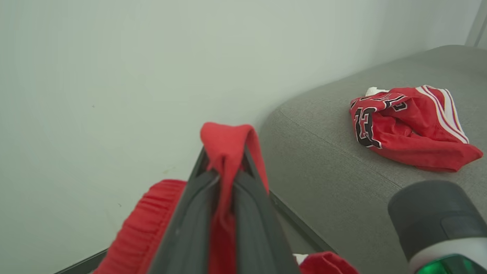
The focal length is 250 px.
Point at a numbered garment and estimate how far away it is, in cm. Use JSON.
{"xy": [406, 125], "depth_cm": 43.6}
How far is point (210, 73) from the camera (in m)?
0.554
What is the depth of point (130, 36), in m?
0.433
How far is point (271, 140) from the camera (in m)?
0.619
